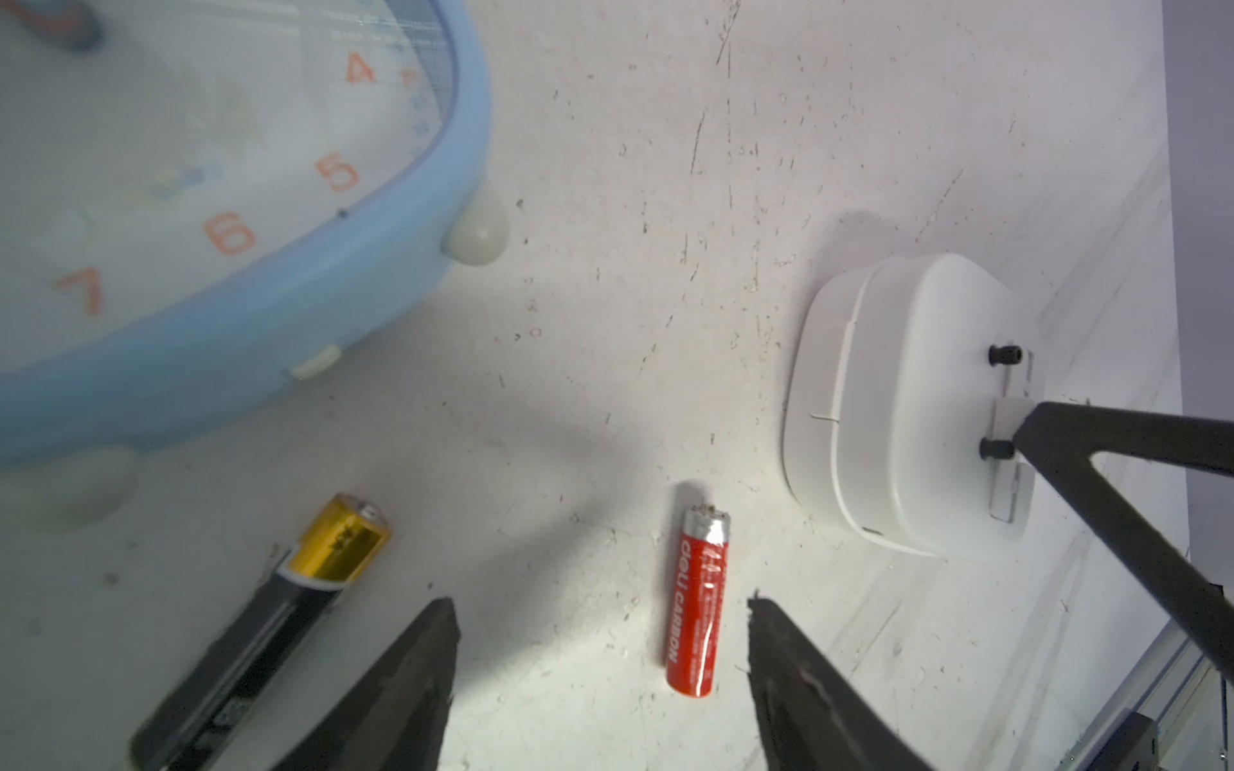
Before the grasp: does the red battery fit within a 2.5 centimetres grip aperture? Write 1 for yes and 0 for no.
1
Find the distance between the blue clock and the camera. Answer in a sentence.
Looking through the camera, the blue clock is about 5.2 centimetres away.
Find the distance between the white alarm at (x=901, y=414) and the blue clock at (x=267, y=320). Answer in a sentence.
The distance of the white alarm from the blue clock is about 14.2 centimetres.
